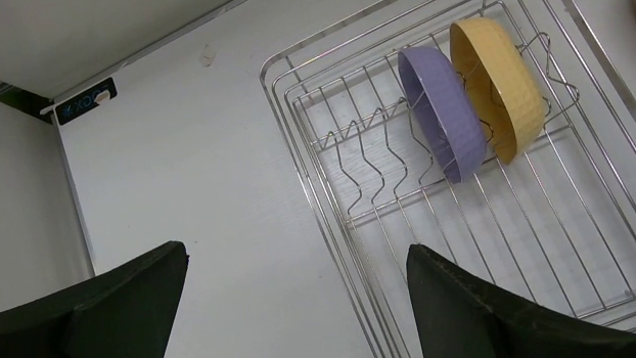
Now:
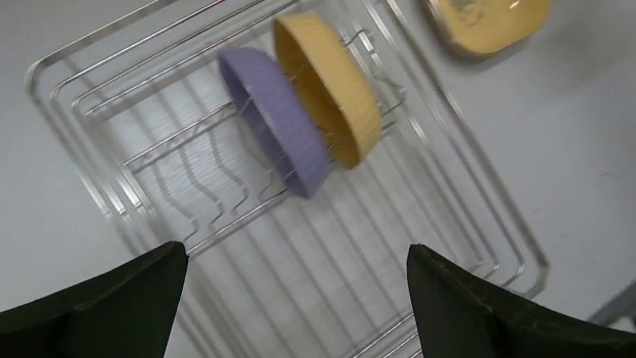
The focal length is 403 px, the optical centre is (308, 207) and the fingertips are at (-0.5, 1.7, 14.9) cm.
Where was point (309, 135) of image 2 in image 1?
[467, 121]
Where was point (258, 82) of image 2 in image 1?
[428, 73]
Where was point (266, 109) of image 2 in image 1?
[431, 95]
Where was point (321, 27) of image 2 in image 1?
[493, 27]
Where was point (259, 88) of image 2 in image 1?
[428, 78]
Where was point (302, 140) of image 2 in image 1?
[460, 124]
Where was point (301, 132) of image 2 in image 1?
[461, 117]
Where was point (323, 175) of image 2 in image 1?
[478, 164]
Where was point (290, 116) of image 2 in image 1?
[453, 103]
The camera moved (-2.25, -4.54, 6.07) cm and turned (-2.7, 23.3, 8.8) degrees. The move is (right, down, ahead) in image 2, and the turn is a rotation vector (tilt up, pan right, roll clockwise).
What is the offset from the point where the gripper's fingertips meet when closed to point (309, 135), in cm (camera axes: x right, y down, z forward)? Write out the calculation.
Match in image 1: (467, 121)
Lens distortion: small
Without the rotation = (467, 121) rotated by (2.7, -23.3, -8.8) degrees = (282, 97)
Disparity in y = 97 - 135 = -38 px
Pixels from centre = 97 - 207 = -110 px
Depth = (focal length × move down - pixels from centre × move ahead) / disparity = (403 × (-4.54) - (-110) × 6.07) / (-38) = (-1829.62 - (-667.7)) / (-38) = -1161.92 / (-38) = 30.6 cm
Right of the camera = (x - centre x) × depth / focal length = (309 - 308) × 30.6 / 403 = 0.1 cm
Down from the camera = (y - centre y) × depth / focal length = (135 - 207) × 30.6 / 403 = -5.5 cm
Offset = (right, down, depth) - fingertips = (0.1, -5.5, 30.6) - (-0.5, 1.7, 14.9) = (0.6, -7.2, 15.7) cm
Is that point where the fingertips would close? no
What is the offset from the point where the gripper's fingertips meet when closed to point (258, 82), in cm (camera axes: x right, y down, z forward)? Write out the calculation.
Match in image 1: (428, 73)
Lens distortion: small
Without the rotation = (428, 73) rotated by (2.7, -23.3, -8.8) degrees = (239, 51)
Disparity in y = 51 - 82 = -31 px
Pixels from centre = 51 - 207 = -156 px
Depth = (focal length × move down - pixels from centre × move ahead) / disparity = (403 × (-4.54) - (-156) × 6.07) / (-31) = (-1829.62 - (-946.92)) / (-31) = -882.7 / (-31) = 28.5 cm
Right of the camera = (x - centre x) × depth / focal length = (258 - 308) × 28.5 / 403 = -3.5 cm
Down from the camera = (y - centre y) × depth / focal length = (82 - 207) × 28.5 / 403 = -8.8 cm
Offset = (right, down, depth) - fingertips = (-3.5, -8.8, 28.5) - (-0.5, 1.7, 14.9) = (-3.0, -10.5, 13.6) cm
Is that point where the fingertips would close? no
